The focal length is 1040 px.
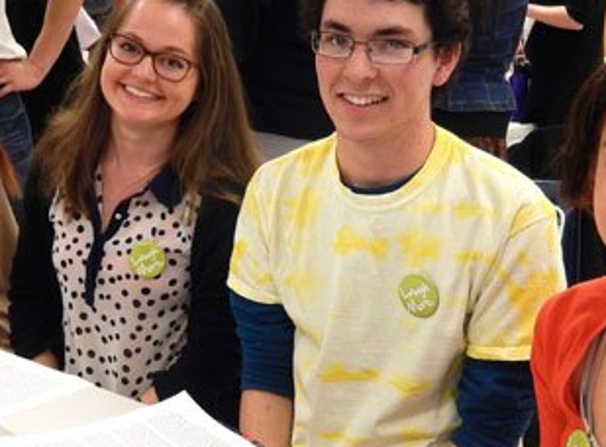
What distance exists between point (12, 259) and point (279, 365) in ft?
2.42

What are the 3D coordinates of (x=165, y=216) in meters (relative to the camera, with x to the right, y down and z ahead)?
(-0.24, -0.01, 1.82)

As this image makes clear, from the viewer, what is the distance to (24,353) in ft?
6.46

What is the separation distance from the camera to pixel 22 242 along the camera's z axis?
1986 millimetres

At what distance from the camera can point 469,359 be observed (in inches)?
57.1

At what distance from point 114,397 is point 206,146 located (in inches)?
21.6

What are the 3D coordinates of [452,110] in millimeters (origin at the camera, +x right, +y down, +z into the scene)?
(455, -345, 3177)

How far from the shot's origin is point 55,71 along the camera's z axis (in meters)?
3.00

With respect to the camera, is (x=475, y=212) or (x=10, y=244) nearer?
(x=475, y=212)

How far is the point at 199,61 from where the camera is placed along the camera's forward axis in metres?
1.89

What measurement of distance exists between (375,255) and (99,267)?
0.59 m

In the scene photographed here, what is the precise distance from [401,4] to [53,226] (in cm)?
81

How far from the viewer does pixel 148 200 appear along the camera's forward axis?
1.83 m

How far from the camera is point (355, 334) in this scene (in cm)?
149

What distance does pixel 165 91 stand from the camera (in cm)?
184

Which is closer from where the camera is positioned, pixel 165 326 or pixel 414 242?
pixel 414 242

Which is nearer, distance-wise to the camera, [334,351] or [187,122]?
[334,351]

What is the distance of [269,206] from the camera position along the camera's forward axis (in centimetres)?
159

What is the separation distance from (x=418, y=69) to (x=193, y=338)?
0.64m

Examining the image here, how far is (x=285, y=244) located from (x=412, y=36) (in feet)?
1.18

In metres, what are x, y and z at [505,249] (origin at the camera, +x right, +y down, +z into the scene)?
(0.27, 0.04, 1.42)
